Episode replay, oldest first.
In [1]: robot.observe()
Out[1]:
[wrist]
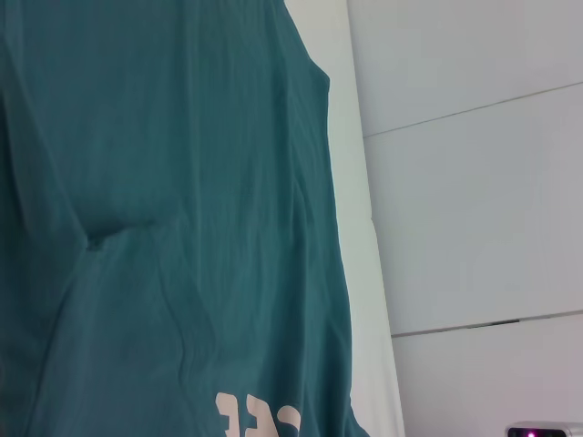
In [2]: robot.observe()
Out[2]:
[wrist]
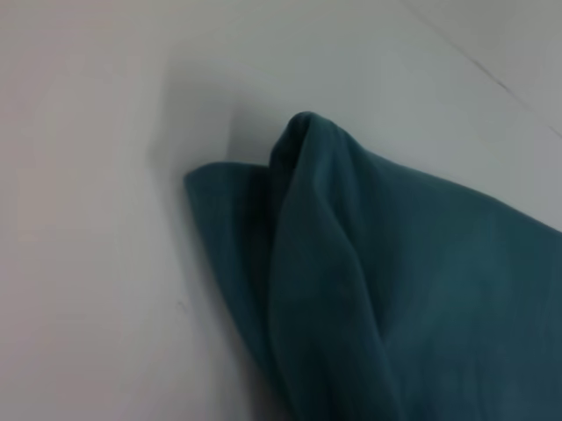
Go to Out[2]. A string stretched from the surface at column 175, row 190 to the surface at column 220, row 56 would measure 0.067 metres.
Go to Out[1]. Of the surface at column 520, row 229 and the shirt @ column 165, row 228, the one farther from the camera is the surface at column 520, row 229.
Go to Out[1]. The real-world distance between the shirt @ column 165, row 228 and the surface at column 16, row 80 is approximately 0.107 metres.
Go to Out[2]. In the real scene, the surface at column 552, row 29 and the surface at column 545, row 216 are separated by 0.229 metres, point to point.
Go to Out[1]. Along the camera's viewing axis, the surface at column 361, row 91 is 1.080 metres out.
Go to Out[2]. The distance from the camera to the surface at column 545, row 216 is 0.384 metres.
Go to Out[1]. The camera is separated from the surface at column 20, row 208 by 0.195 metres.
